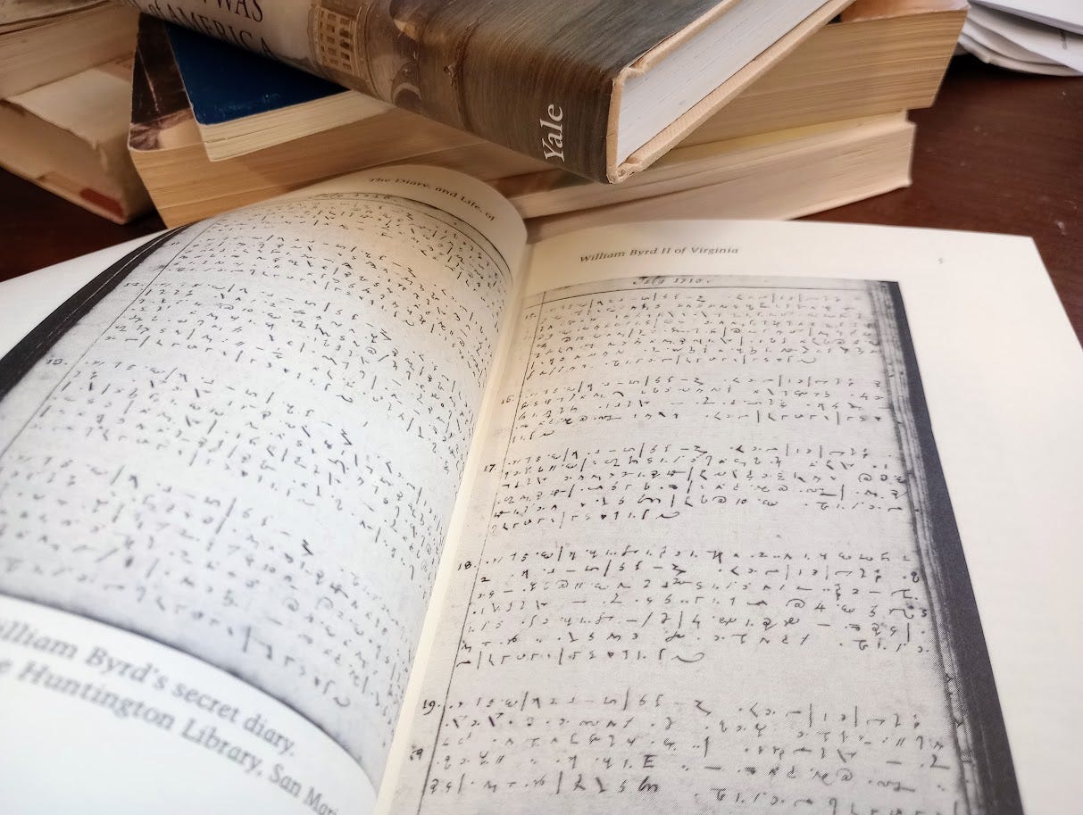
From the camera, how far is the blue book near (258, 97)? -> 46.9 cm, roughly.
